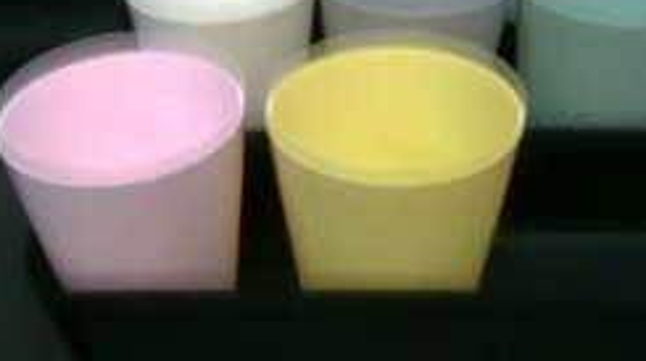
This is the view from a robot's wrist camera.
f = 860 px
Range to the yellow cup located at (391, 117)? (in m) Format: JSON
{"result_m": 0.310}
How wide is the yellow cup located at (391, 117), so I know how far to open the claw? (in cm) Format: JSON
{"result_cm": 6.9}
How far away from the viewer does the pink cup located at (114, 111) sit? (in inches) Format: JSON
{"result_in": 11.8}
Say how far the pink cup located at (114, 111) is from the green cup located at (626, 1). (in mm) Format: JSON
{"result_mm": 224}
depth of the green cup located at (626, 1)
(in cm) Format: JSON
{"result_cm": 36.4}
